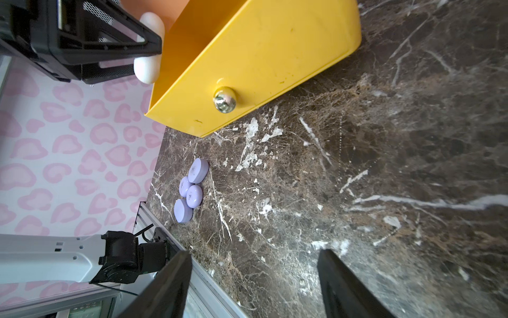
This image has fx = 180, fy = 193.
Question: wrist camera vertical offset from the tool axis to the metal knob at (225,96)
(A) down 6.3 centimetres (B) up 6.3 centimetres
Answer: (B) up 6.3 centimetres

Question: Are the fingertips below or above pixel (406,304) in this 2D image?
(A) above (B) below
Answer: (A) above

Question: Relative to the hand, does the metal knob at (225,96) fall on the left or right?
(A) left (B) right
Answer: (A) left

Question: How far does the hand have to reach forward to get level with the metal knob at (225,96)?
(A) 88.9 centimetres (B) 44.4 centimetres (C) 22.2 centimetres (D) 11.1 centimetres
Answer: (D) 11.1 centimetres

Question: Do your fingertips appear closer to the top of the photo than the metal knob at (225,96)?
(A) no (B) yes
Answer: (A) no

